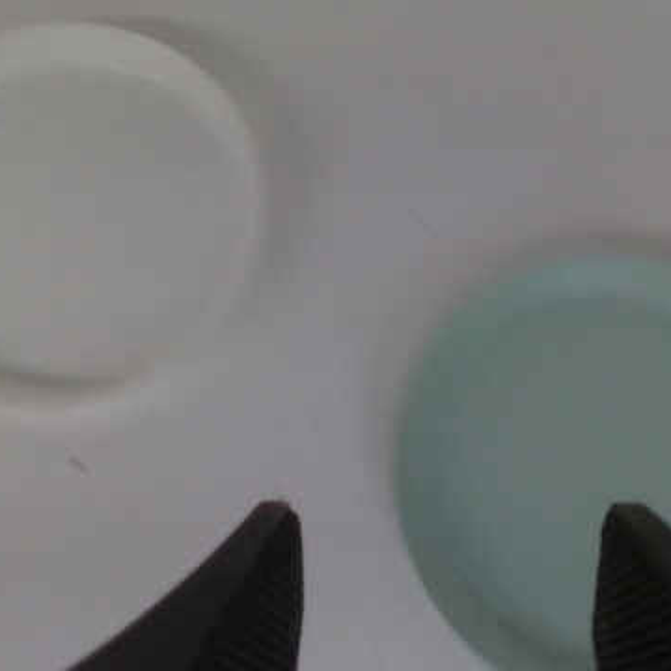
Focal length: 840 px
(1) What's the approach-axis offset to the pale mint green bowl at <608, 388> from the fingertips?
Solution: 24.4 cm.
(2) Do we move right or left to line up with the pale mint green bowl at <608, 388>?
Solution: Right.
